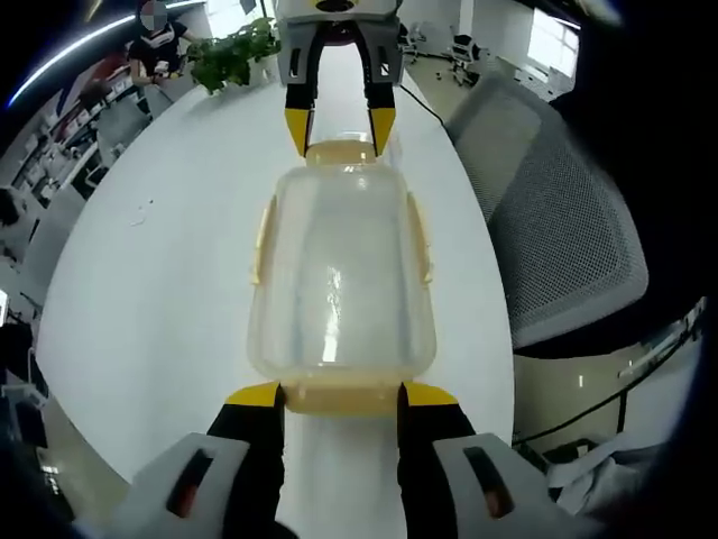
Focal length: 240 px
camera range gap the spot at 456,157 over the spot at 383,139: 6.4 in.
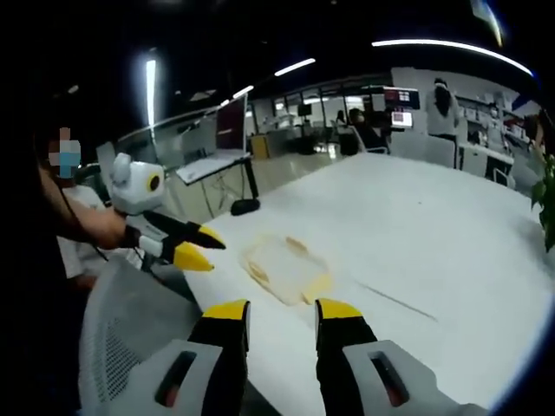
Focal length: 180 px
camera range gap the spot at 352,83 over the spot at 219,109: 125.2 in.
